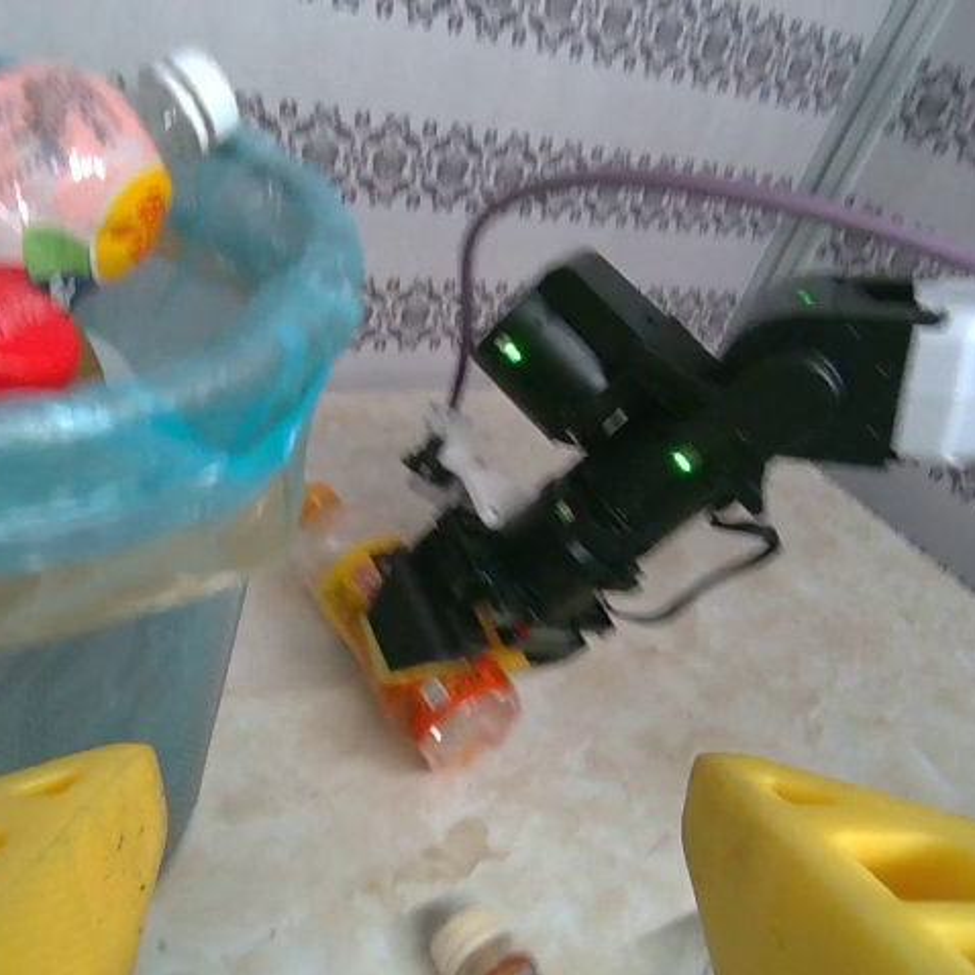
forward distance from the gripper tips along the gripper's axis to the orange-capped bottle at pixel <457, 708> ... 24 cm
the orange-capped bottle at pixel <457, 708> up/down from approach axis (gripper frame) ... Down 20 cm
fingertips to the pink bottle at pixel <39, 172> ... 22 cm
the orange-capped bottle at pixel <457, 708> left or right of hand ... Right
